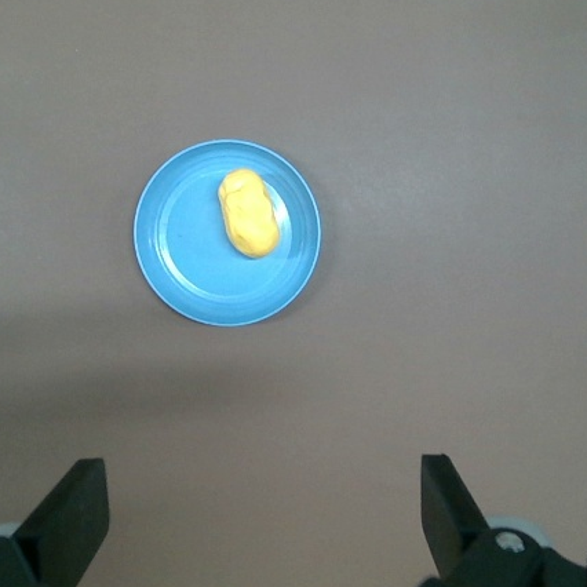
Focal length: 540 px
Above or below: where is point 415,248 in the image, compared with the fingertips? Point 415,248 appears above the fingertips in the image.
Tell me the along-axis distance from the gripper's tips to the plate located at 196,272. Close to 42.1 cm.
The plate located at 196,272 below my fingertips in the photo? No.
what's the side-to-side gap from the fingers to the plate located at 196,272 About 9.7 cm to the left.
